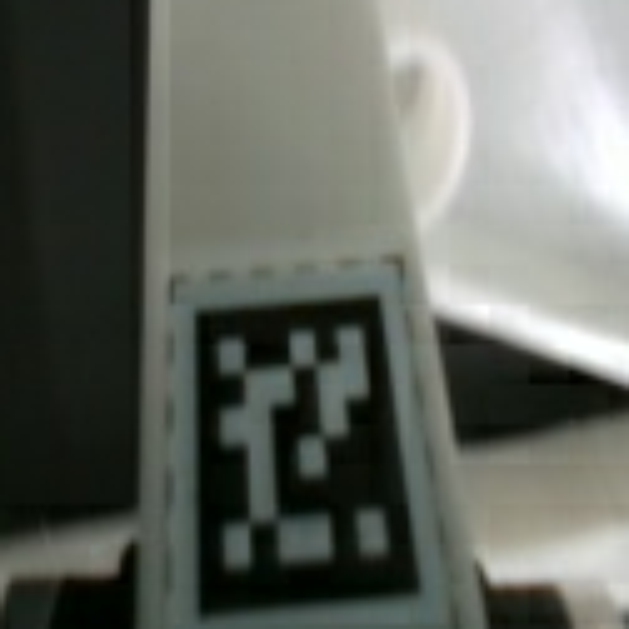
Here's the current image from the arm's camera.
1. Determine whether the spot at (x=127, y=102) is positioned at a distance of less than 0.4 metres from the camera.
Yes
2. Determine whether the spot at (x=531, y=52) is positioned at a distance of less than 0.1 metres from the camera.
No
3. Determine whether the spot at (x=82, y=117) is positioned at a distance of less than 0.5 metres from the camera.
Yes
4. Determine whether the spot at (x=7, y=62) is positioned at a distance of less than 0.25 metres from the camera.
Yes
5. Determine whether the spot at (x=476, y=52) is positioned at a distance of less than 0.1 metres from the camera.
No
6. Determine whether the spot at (x=481, y=147) is positioned at a distance of less than 0.5 metres from the camera.
Yes
7. The spot at (x=536, y=297) is less than 0.1 metres from camera, true?
No
8. need distance the spot at (x=531, y=52) to the spot at (x=536, y=297)
0.042 metres or so.
